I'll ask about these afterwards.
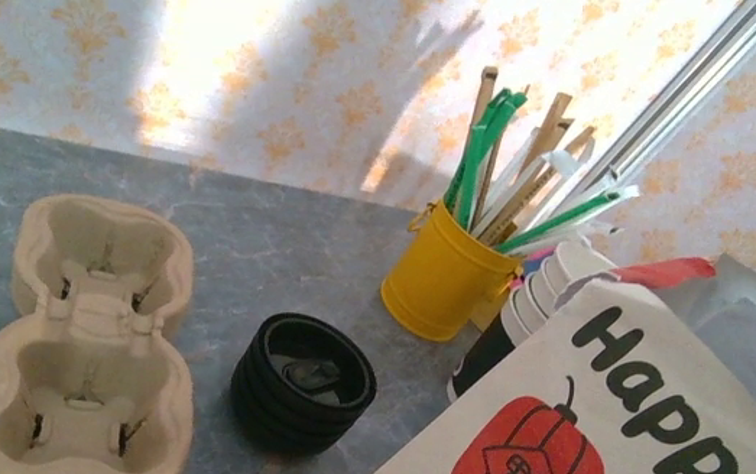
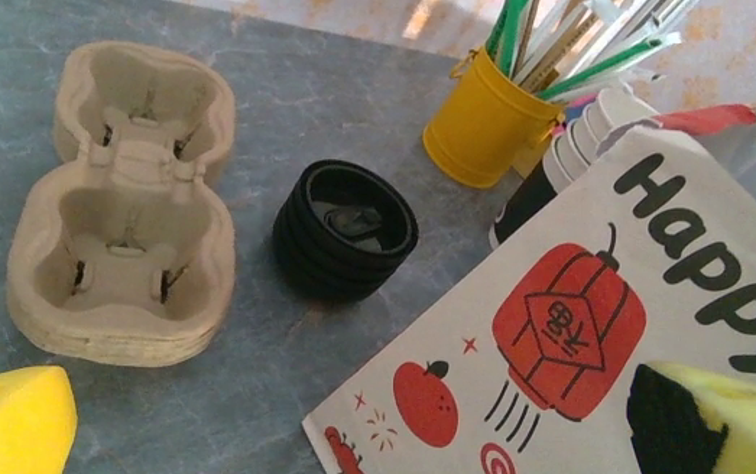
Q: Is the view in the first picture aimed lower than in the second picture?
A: no
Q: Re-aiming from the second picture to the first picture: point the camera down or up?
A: up
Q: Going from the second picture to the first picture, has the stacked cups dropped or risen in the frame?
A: dropped
